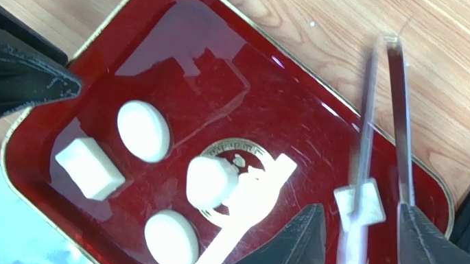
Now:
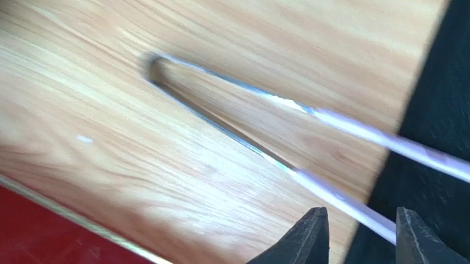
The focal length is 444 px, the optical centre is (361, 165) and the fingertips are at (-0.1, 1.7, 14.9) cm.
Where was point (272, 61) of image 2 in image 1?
out of view
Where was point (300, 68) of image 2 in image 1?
out of view
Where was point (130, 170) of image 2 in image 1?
[338, 53]
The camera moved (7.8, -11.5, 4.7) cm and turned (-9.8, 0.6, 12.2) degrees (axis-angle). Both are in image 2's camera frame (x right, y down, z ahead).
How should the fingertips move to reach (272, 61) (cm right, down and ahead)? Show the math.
In image 1: out of view, so can't triangulate
Estimated depth ≈ 21.2 cm
Right of the camera = (x - centre x) * depth / focal length = (272 - 361) * 21.2 / 444 = -4.2 cm
Down from the camera = (y - centre y) * depth / focal length = (61 - 165) * 21.2 / 444 = -5.0 cm
From the fingertips = (right, down, depth) - fingertips = (-4.2, -5.0, 21.2) - (-0.1, 1.7, 14.9) = (-4.1, -6.7, 6.3) cm
Is that point where the fingertips would close? no
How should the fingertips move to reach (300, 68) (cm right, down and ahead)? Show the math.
In image 1: out of view, so can't triangulate
Estimated depth ≈ 21.2 cm
Right of the camera = (x - centre x) * depth / focal length = (300 - 361) * 21.2 / 444 = -2.9 cm
Down from the camera = (y - centre y) * depth / focal length = (68 - 165) * 21.2 / 444 = -4.6 cm
From the fingertips = (right, down, depth) - fingertips = (-2.9, -4.6, 21.2) - (-0.1, 1.7, 14.9) = (-2.8, -6.3, 6.3) cm
Is that point where the fingertips would close? no
